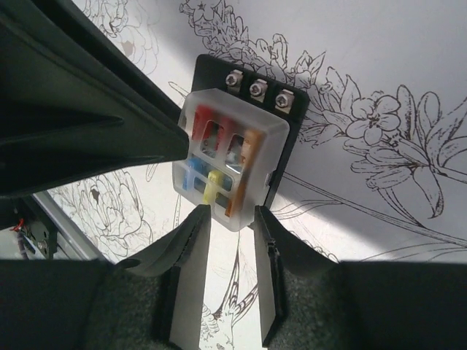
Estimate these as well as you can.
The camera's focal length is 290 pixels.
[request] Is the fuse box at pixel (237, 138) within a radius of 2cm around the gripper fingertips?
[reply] No.
